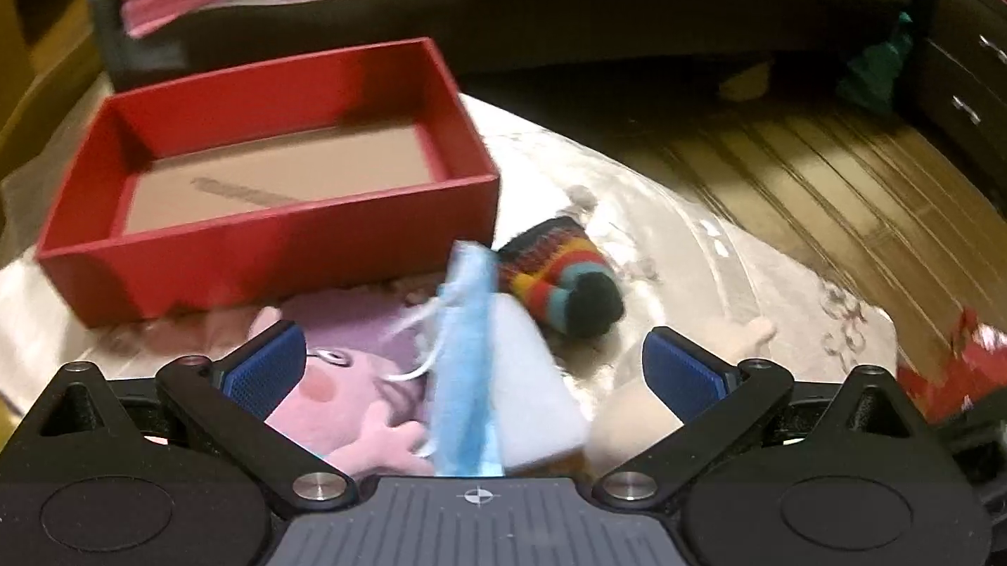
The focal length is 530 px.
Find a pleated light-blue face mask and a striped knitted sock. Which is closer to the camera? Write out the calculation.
Pleated light-blue face mask: pixel (469, 368), depth ≈ 20.5 cm
Striped knitted sock: pixel (560, 277), depth ≈ 28.6 cm
Depths: 20.5 < 28.6
Closer to the camera: pleated light-blue face mask
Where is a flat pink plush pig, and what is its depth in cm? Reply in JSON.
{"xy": [346, 389], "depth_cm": 19.2}
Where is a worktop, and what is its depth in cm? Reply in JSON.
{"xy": [726, 242], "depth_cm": 36.6}
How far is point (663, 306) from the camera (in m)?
0.319
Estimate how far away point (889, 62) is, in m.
0.972
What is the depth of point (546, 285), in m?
0.287
